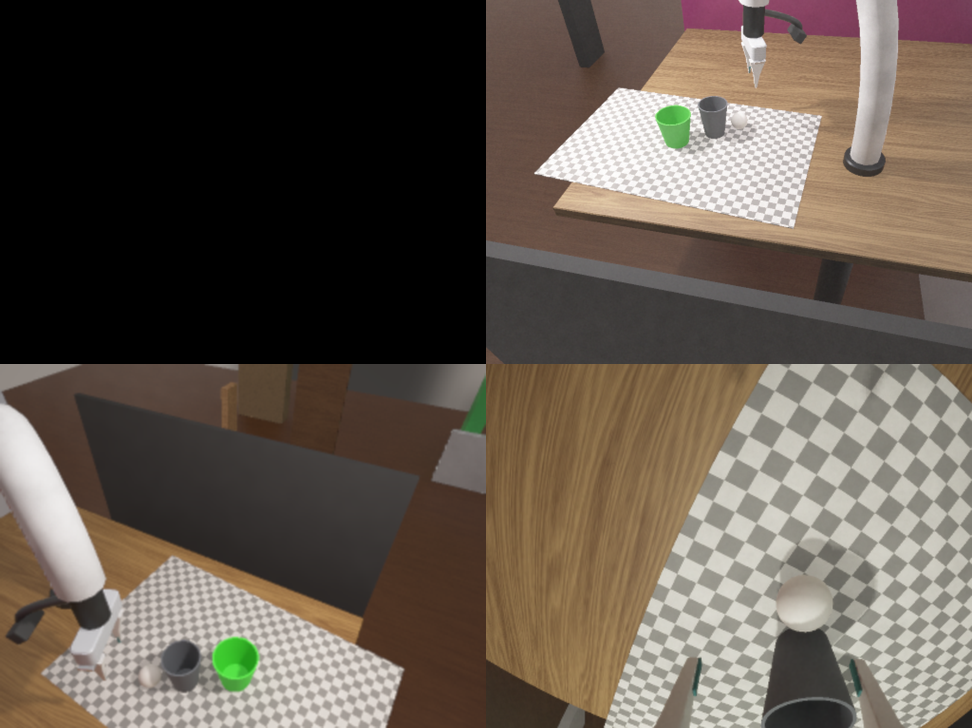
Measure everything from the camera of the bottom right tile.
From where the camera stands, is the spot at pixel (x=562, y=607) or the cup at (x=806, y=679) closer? That's the cup at (x=806, y=679).
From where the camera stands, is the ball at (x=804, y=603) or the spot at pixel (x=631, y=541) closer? That's the ball at (x=804, y=603).
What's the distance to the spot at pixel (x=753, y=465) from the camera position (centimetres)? Somewhere near 20 cm.
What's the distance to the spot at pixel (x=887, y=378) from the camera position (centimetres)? About 16 cm.
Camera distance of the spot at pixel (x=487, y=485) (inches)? The depth is 9 in.
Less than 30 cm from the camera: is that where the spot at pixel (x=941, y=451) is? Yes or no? Yes.
